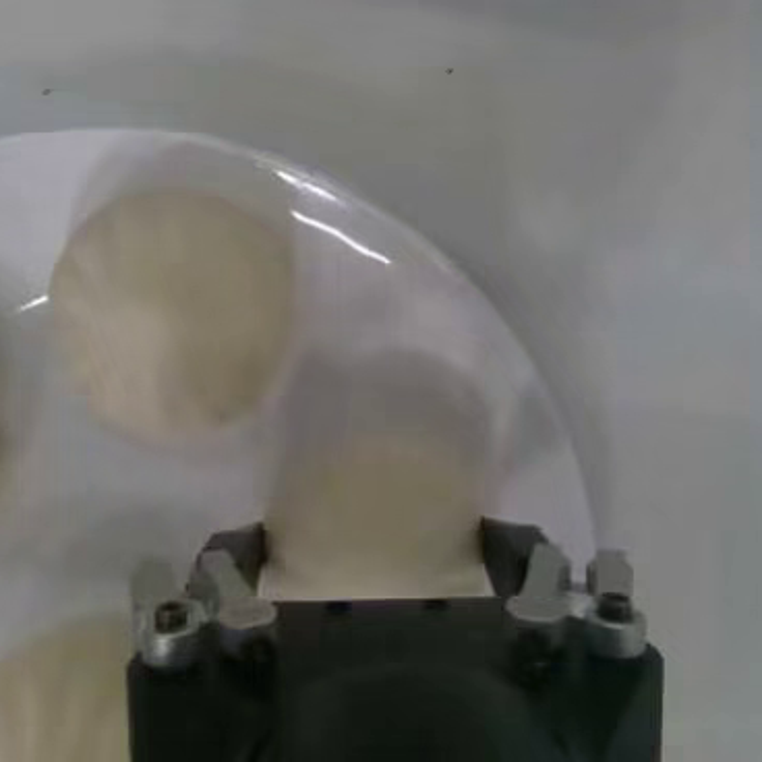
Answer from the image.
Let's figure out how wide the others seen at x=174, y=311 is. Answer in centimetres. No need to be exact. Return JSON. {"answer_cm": 8}
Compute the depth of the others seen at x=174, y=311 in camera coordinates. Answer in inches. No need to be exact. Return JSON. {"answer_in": 9}
